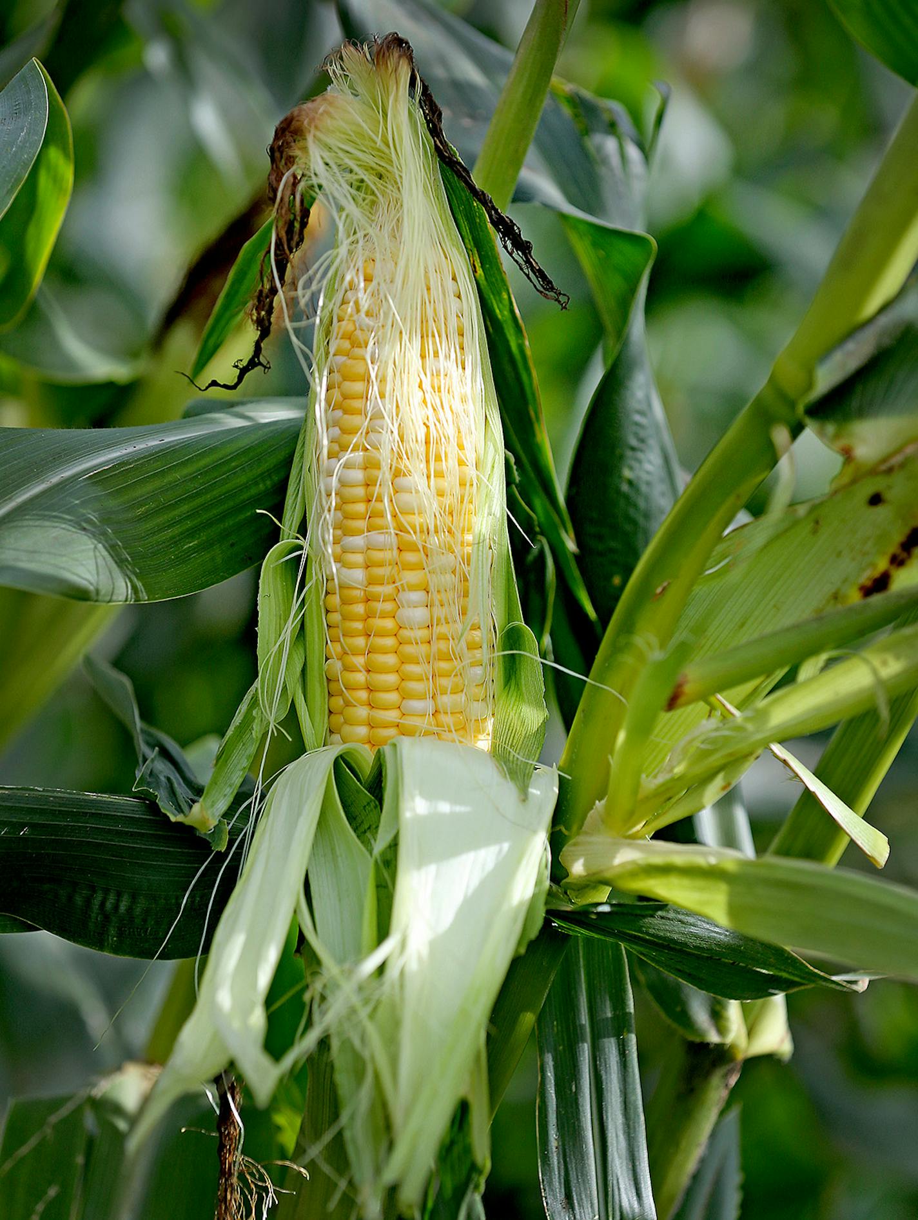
Let me know the depth of the green husk leaf at x=699, y=951.
1: 34 centimeters 2: 99 centimeters 3: 58 centimeters

1: 34 centimeters

Estimate the true distance between the corn cob at x=395, y=424 and the green husk leaf at x=699, y=951.
1: 9 centimeters 2: 33 centimeters 3: 17 centimeters 4: 62 centimeters

3: 17 centimeters

How much more depth does the corn cob at x=395, y=424 have than the surface at x=909, y=340?
1: 8 centimeters 2: 14 centimeters

1: 8 centimeters

How far does the surface at x=211, y=503 lie from the point of view of this shot?
1: 95 centimeters 2: 152 centimeters 3: 59 centimeters 4: 37 centimeters

4: 37 centimeters

Estimate how far from the lens the surface at x=419, y=791 is.
1: 49 centimeters 2: 30 centimeters

2: 30 centimeters

For this image, determine the depth of the surface at x=858, y=291.
1: 27 centimeters 2: 45 centimeters

1: 27 centimeters

How far from the surface at x=858, y=291 is the surface at x=419, y=791?
1: 24 centimeters 2: 16 centimeters

2: 16 centimeters

